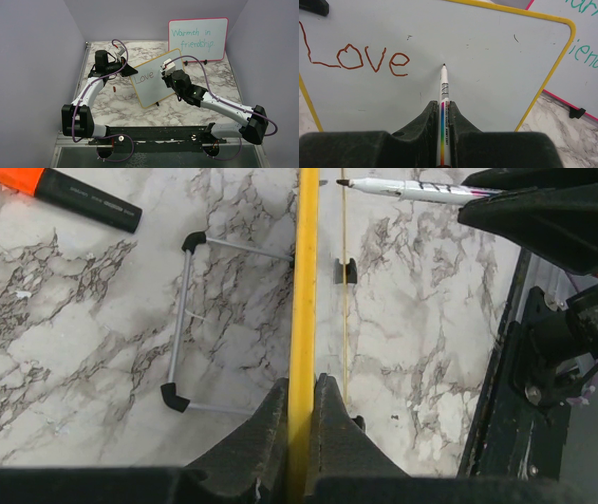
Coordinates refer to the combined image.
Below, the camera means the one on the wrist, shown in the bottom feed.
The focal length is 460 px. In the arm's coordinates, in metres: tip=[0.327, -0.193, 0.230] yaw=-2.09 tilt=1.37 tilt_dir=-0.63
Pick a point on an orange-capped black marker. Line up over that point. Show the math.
Orange-capped black marker: at (62, 189)
Where the gripper would land: (160, 479)
Gap right in the image ≈ -0.107 m
Gap up in the image ≈ 0.193 m
Image right, in the arm's axes = (cos(yaw), sin(yaw)) = (cos(-2.09), sin(-2.09)) = (-0.496, -0.868)
Image up, in the arm's axes = (-sin(yaw), cos(yaw)) = (0.868, -0.496)
Move = gap right × image right + gap up × image up = -0.107 × (-0.496, -0.868) + 0.193 × (0.868, -0.496) = (0.221, -0.003) m
Goal = tip + move = (0.327, -0.193) + (0.221, -0.003) = (0.548, -0.196) m
Distance to move = √(0.221² + (-0.003)²) = 0.221 m
Lined up already (within 0.02 m)? 0.221 ≥ 0.02, so no
